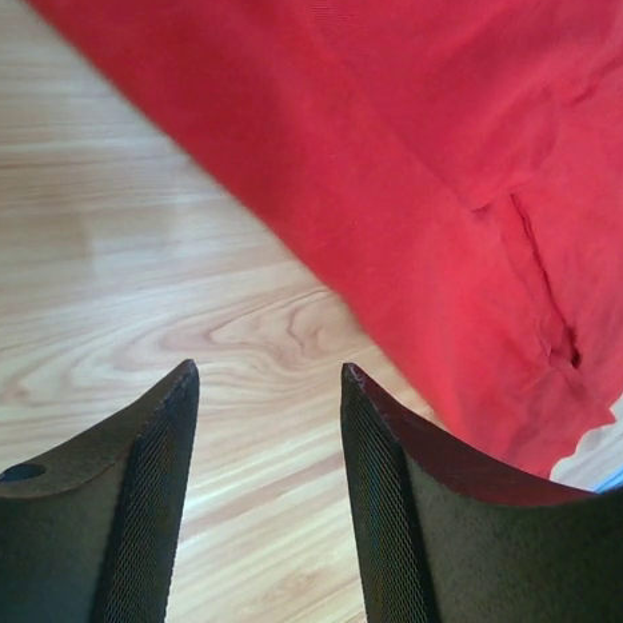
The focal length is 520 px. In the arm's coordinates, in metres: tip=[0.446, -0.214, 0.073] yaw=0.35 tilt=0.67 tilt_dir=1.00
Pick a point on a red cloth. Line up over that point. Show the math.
Red cloth: at (454, 146)
Spot straight below the gripper: (181, 297)
Gap right in the image ≈ 0.125 m
Gap up in the image ≈ 0.046 m
Image right, in the arm's axes = (cos(yaw), sin(yaw)) = (cos(0.35), sin(0.35)) = (0.939, 0.343)
Image up, in the arm's axes = (-sin(yaw), cos(yaw)) = (-0.343, 0.939)
Move = gap right × image right + gap up × image up = 0.125 × (0.939, 0.343) + 0.046 × (-0.343, 0.939) = (0.102, 0.086) m
Target = tip + move = (0.446, -0.214) + (0.102, 0.086) = (0.548, -0.128) m
Distance to move = √(0.102² + 0.086²) = 0.133 m
Lined up before the move (within 0.02 m)? 0.133 ≥ 0.02, so no
